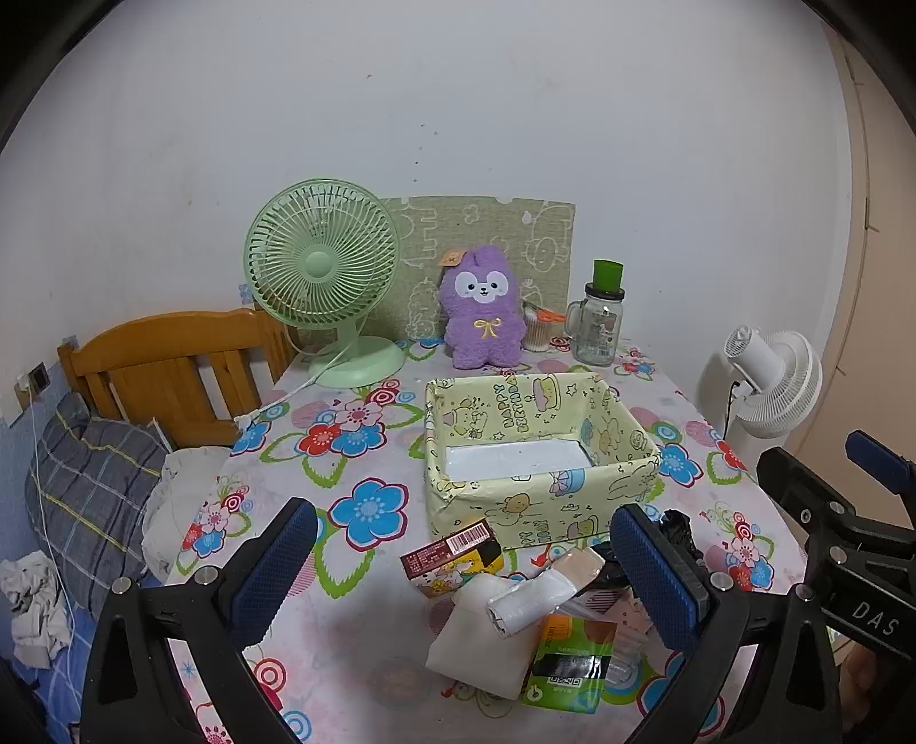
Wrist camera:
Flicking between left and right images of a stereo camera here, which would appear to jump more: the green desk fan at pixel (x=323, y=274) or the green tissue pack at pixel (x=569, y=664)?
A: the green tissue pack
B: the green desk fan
A: the green tissue pack

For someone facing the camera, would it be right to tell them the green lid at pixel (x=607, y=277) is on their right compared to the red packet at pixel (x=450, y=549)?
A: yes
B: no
B: no

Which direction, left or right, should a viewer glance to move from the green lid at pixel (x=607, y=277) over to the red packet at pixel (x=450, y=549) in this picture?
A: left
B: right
A: left

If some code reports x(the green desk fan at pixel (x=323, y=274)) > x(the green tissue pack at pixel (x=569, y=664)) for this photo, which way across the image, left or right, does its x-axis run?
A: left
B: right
A: left

